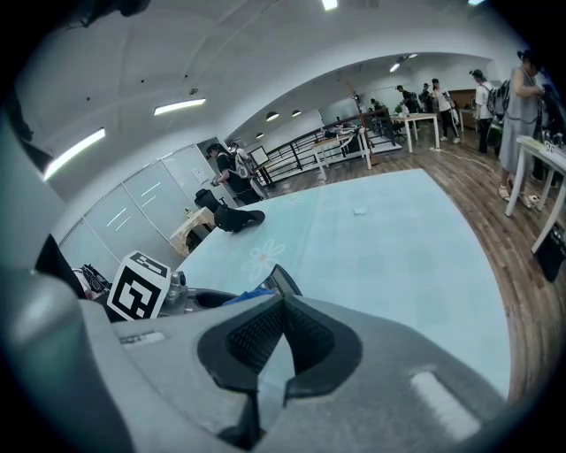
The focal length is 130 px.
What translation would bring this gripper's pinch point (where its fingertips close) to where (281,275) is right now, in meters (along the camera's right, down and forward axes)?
(-0.001, 0.047, 0.159)

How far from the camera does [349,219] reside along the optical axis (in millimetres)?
371

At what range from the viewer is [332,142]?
6.624 feet

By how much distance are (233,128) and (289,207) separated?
430.0 centimetres

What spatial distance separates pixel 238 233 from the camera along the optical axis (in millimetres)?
649

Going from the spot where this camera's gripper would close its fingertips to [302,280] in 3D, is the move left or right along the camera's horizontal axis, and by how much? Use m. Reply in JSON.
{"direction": "right", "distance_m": 0.044}

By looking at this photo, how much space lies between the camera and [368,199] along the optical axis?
0.402 meters

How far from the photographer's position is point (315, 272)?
0.953 feet

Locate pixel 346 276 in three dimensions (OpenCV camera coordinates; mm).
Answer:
(124, 101, 250)

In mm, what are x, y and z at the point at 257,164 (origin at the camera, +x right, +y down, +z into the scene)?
(-724, -1648, 3250)

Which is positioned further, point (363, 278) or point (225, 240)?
point (225, 240)

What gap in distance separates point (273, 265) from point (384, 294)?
0.897 ft

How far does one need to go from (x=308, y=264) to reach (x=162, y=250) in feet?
11.140

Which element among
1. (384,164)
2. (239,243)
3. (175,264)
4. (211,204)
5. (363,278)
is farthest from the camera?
(211,204)

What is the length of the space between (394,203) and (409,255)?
194mm

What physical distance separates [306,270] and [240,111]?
4.479 meters

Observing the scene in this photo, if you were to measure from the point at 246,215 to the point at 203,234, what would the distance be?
9.329ft

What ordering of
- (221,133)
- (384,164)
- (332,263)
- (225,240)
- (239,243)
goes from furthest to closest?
(221,133), (384,164), (225,240), (239,243), (332,263)

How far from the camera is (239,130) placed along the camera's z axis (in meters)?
3.730

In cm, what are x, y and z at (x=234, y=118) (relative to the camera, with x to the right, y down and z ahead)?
(-148.3, -319.2, 311.9)

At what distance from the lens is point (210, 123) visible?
3216 millimetres

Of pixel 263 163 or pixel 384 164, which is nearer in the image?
pixel 384 164

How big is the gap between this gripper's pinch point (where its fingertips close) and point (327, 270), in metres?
0.205

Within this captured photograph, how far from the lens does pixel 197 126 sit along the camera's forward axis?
2.932 m

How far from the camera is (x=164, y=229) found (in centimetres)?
239.7

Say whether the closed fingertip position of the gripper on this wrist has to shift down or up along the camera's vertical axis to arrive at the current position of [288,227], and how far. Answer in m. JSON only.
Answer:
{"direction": "up", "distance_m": 0.051}

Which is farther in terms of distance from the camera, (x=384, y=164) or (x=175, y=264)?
(x=175, y=264)
